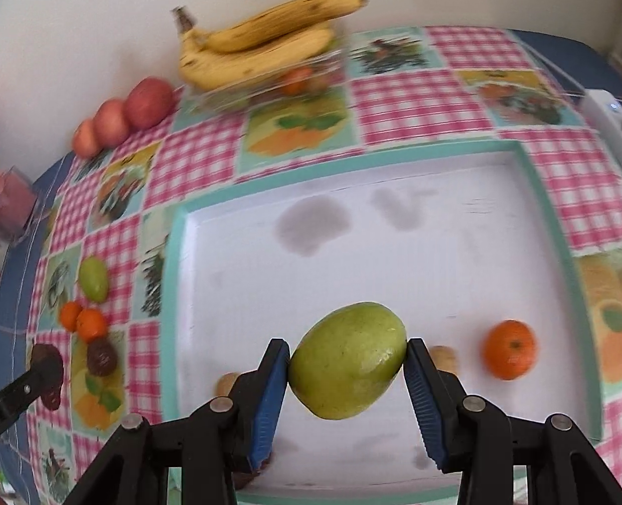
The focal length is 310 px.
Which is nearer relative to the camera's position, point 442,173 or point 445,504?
point 445,504

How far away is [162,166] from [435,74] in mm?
333

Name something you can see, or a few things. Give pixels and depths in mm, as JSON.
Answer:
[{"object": "green mango", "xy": [347, 361], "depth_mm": 102}, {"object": "mandarin", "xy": [509, 350], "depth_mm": 139}, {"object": "white tray", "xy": [542, 185], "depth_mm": 171}]

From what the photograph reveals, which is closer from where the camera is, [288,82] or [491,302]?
[491,302]

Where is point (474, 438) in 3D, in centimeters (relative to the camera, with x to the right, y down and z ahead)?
(4.0, 4.7, 5.8)

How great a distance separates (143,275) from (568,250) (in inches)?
14.23

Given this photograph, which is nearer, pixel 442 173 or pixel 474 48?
pixel 442 173

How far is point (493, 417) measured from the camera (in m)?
0.062

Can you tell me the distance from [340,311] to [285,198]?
0.503ft

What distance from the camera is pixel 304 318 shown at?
0.210 meters

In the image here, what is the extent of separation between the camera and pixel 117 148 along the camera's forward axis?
405mm

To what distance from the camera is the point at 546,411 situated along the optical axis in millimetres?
137

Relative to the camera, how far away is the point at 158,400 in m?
0.219

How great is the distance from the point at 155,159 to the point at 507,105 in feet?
1.337

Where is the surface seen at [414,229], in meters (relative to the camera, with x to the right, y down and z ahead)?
(0.074, -0.017, 0.213)

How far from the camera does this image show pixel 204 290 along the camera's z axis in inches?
9.53

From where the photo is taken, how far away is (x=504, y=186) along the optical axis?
0.205 meters

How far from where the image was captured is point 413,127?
248 millimetres
